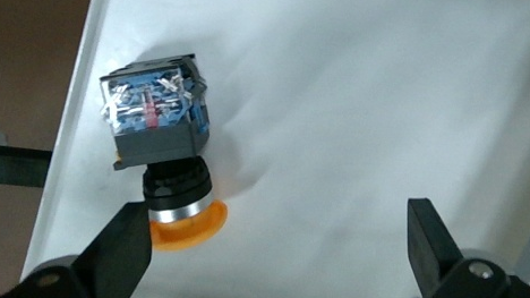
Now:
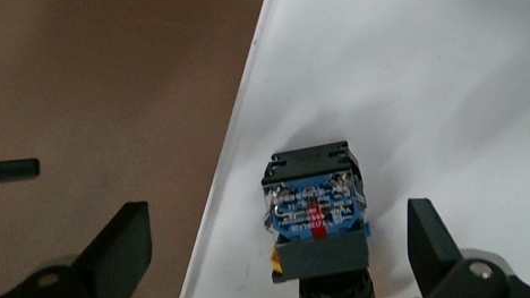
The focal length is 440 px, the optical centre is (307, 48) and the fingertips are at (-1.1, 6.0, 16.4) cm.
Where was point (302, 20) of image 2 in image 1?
out of view
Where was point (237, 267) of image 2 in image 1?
[99, 168]
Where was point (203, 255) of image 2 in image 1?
[65, 156]
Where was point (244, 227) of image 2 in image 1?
[102, 128]
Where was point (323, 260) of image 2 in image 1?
[156, 148]
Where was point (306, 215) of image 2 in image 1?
[140, 109]
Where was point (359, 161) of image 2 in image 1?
[202, 70]
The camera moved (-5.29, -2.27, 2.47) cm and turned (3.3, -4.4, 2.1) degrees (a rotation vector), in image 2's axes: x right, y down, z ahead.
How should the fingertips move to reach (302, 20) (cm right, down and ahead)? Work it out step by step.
In image 1: out of view, so can't triangulate
Depth ≈ 17.4 cm
Right of the camera = (x - centre x) * depth / focal length = (302 - 307) * 17.4 / 440 = -0.2 cm
Down from the camera = (y - centre y) * depth / focal length = (20 - 48) * 17.4 / 440 = -1.1 cm
Offset = (right, down, depth) - fingertips = (-0.2, -1.1, 17.4) - (-1.1, 6.0, 16.4) = (0.9, -7.1, 1.0) cm
Is that point where the fingertips would close? no
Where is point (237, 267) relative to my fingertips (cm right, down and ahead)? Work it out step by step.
In image 1: (99, 168)
Lens distortion: small
Without the rotation = (99, 168) rotated by (-3.3, 4.4, -2.1) degrees = (141, 198)
Parallax in x = 141 - 237 = -96 px
Pixels from centre = 141 - 307 = -166 px
Depth = (focal length * move right - pixels from centre * move ahead) / parallax = (440 * (-5.29) - (-166) * 2.47) / (-96) = (-2327.6 - (-410.02)) / (-96) = -1917.58 / (-96) = 20.0 cm
Right of the camera = (x - centre x) * depth / focal length = (237 - 307) * 20.0 / 440 = -3.2 cm
Down from the camera = (y - centre y) * depth / focal length = (267 - 48) * 20.0 / 440 = 10.0 cm
Offset = (right, down, depth) - fingertips = (-3.2, 10.0, 20.0) - (-1.1, 6.0, 16.4) = (-2.1, 4.0, 3.6) cm
Is that point where the fingertips would close? no
